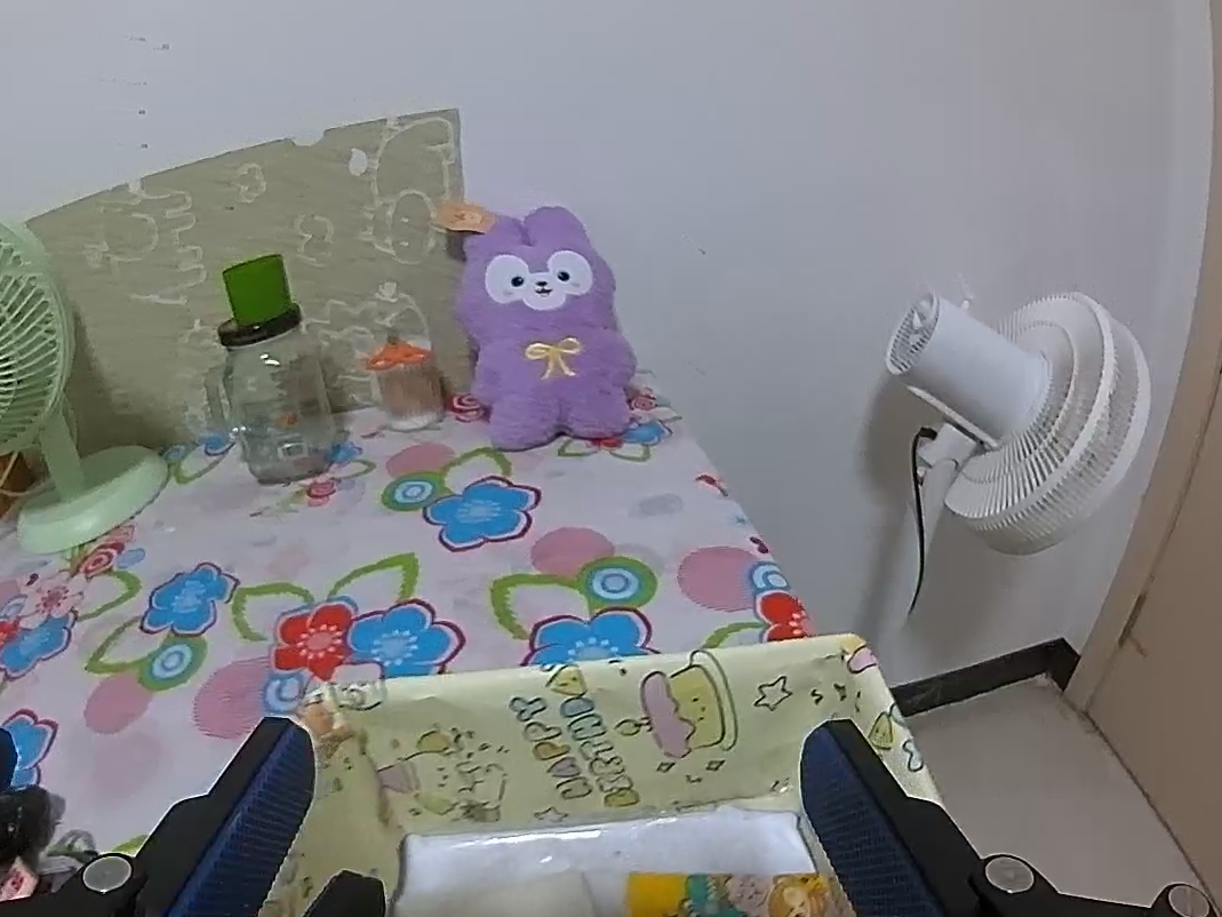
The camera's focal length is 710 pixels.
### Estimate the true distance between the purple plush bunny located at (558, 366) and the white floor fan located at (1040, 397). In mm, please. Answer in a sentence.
The segment joining the purple plush bunny located at (558, 366) and the white floor fan located at (1040, 397) has a length of 467 mm.

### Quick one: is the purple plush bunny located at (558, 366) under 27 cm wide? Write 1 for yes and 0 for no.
1

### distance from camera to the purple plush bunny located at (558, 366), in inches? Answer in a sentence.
The camera sees the purple plush bunny located at (558, 366) at a depth of 21.7 in.

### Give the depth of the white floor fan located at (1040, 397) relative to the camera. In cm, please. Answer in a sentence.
Along the camera's viewing axis, the white floor fan located at (1040, 397) is 55.4 cm out.

